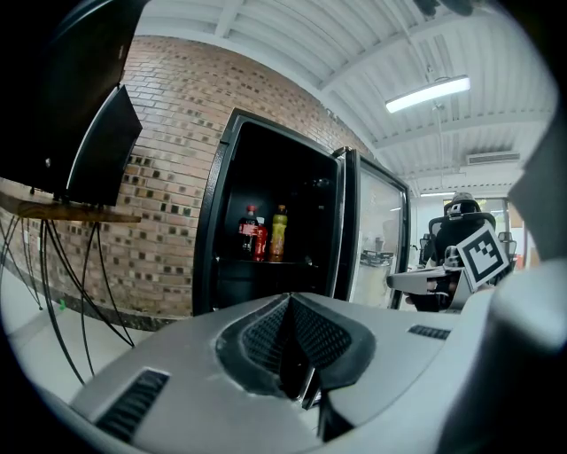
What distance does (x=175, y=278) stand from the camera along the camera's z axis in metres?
0.629

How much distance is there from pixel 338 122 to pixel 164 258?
92.94 inches

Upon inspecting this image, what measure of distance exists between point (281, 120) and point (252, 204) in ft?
3.207

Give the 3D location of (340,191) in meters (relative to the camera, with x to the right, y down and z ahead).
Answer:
(0.178, -0.105, 0.407)

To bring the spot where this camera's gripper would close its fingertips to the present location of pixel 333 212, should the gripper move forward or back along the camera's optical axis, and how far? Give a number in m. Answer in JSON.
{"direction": "forward", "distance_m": 0.295}

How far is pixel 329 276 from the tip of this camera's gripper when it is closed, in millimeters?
320

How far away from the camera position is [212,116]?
2.395ft

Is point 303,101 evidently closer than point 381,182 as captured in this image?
No

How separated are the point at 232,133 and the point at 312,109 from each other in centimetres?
155.8

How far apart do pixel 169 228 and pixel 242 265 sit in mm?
503

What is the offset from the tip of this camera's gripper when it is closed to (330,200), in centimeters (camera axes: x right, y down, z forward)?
(14.0, -13.0, 30.9)

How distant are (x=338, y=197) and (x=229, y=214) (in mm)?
434

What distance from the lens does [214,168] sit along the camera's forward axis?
0.250 m

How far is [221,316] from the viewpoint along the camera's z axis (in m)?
0.070

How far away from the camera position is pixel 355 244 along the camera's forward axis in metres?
0.348

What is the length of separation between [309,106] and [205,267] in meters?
1.806

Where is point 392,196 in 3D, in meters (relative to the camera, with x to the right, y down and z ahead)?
(0.464, -0.121, 0.480)

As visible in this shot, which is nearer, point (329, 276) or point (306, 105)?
point (329, 276)

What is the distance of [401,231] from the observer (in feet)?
1.613

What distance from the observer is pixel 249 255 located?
0.396 m

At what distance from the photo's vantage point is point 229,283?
53.5cm

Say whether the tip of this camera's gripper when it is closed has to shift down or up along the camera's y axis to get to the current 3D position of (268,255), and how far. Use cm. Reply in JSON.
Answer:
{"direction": "down", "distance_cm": 7.7}

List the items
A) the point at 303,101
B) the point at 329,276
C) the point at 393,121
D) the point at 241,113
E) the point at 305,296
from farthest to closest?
the point at 393,121, the point at 303,101, the point at 329,276, the point at 241,113, the point at 305,296

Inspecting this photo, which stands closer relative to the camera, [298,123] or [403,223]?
[403,223]

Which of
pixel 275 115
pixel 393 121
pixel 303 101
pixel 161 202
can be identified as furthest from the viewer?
pixel 393 121

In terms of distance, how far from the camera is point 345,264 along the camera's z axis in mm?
360

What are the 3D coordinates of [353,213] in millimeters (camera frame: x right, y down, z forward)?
(196, -32, 358)
